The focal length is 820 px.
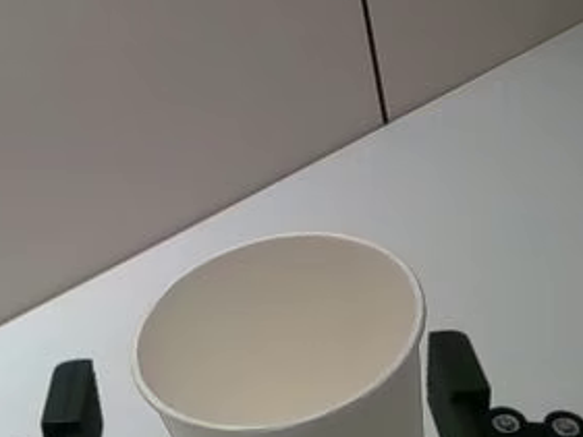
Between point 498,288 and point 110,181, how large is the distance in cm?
22.7

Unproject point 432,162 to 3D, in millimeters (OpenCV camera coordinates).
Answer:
(89, -37, 529)

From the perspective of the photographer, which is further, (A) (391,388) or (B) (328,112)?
(B) (328,112)

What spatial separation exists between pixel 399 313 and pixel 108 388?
19.8 centimetres

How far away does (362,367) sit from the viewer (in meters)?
0.29

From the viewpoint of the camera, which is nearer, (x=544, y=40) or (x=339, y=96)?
(x=339, y=96)

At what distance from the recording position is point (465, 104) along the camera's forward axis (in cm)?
58.9

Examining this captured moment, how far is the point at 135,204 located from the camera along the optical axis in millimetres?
500

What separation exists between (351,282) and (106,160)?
9.70 inches

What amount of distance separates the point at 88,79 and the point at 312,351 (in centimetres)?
23.7

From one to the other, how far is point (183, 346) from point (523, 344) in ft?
0.58

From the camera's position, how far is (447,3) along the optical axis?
586 millimetres

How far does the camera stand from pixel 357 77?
56.4 centimetres

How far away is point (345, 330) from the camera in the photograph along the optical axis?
284 mm

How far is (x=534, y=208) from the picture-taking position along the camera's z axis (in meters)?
0.47

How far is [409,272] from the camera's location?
24.4 centimetres

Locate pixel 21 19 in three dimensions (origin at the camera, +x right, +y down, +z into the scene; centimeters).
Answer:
(-14.4, -10.6, 41.8)

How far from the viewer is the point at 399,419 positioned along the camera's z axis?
9.07 inches

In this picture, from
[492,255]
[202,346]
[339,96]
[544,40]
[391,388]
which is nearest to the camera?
[391,388]

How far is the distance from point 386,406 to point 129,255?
0.31m

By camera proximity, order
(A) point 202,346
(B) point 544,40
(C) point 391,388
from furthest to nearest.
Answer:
1. (B) point 544,40
2. (A) point 202,346
3. (C) point 391,388

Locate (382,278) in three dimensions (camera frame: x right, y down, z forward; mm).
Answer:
(28, 18, 261)
